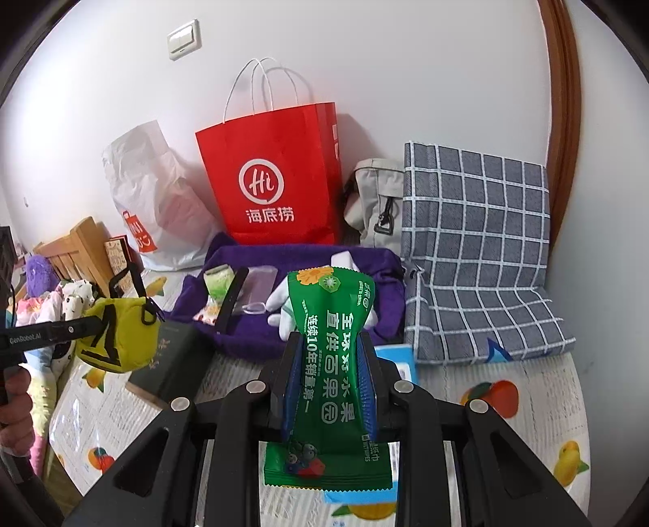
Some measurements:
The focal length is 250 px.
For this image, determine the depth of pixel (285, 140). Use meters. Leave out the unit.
0.341
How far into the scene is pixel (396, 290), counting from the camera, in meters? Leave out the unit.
0.340
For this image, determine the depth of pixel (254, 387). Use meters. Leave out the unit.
0.075
